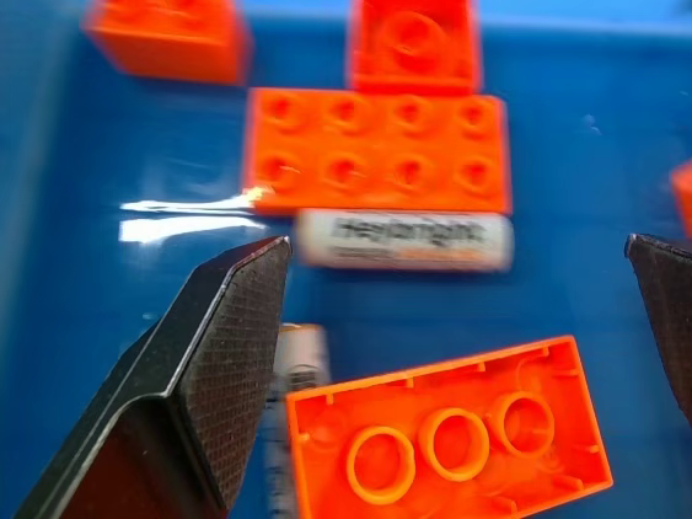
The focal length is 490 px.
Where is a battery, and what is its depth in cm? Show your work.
Position in the image: (403, 241)
Edge pixels: (297, 238), (512, 243)
Span in pixels = √((512 − 297)² + (243 − 238)²) = 215 px
Physical span ≈ 5.4 cm
Depth = focal length × physical span ÷ span in pixels = 490 × 5.4 ÷ 215 = 12.3 cm
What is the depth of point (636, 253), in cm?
9.6
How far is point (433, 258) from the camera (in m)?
0.120
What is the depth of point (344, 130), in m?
0.125
